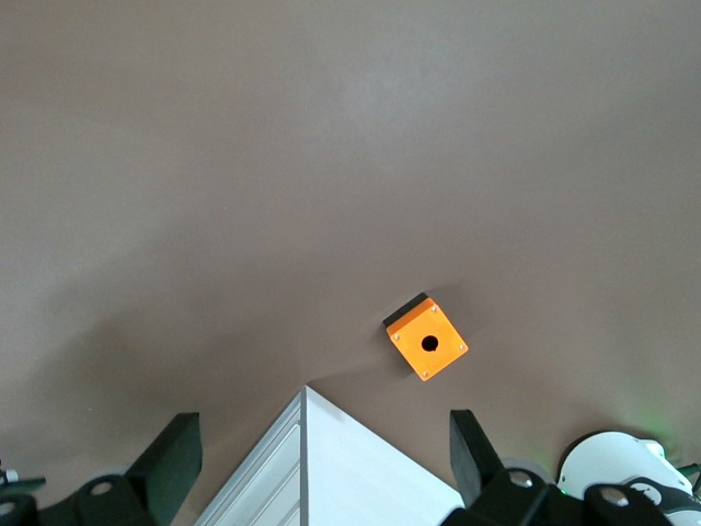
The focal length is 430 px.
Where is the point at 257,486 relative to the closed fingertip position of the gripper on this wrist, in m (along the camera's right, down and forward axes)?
(-0.103, 0.204, 0.339)

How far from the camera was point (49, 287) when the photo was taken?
21.26 inches

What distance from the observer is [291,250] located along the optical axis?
554mm

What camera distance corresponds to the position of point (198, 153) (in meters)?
0.523

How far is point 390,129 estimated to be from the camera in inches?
21.01

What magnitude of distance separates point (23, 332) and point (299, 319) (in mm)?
360

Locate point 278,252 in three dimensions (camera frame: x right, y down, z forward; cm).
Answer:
(-9.7, -1.6, 55.4)

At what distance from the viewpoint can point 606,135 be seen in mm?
555

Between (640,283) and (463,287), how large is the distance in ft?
0.849

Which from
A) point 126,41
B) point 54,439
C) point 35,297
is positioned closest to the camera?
point 126,41

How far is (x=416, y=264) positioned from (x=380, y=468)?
0.262m

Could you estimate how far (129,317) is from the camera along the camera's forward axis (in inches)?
21.86

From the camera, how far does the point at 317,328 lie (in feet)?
1.893

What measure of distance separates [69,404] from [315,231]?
412 mm

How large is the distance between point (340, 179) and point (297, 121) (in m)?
0.088

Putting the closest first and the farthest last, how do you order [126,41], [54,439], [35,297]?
[126,41] → [35,297] → [54,439]

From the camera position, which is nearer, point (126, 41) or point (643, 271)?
point (126, 41)

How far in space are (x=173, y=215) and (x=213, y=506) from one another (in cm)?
41.0

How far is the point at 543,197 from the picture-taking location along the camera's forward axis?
565 mm

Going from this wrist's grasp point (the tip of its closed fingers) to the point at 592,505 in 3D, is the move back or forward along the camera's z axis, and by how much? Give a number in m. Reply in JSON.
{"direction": "back", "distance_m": 0.069}

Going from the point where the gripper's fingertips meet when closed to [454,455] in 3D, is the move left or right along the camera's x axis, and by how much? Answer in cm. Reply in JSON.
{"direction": "right", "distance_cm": 4.6}

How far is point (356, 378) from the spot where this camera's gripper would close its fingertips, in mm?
443

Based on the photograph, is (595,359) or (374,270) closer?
(374,270)

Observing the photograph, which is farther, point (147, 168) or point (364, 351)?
point (364, 351)

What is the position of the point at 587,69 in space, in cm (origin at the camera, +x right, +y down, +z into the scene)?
(30.0, -24.9, 53.6)

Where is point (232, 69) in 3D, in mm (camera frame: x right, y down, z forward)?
(-145, -235, 506)

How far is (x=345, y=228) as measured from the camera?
554 mm
